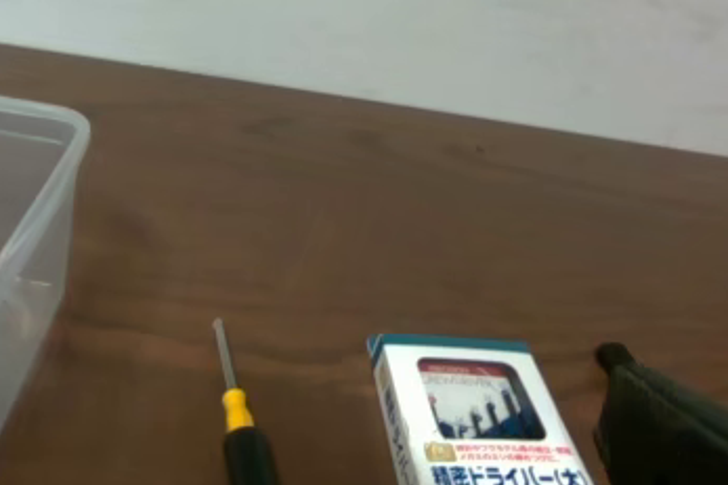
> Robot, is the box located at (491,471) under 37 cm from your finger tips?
Yes.
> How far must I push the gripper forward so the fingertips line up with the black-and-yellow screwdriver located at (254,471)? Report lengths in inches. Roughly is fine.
5
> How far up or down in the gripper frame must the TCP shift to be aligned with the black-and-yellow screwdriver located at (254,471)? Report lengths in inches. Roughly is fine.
6 down
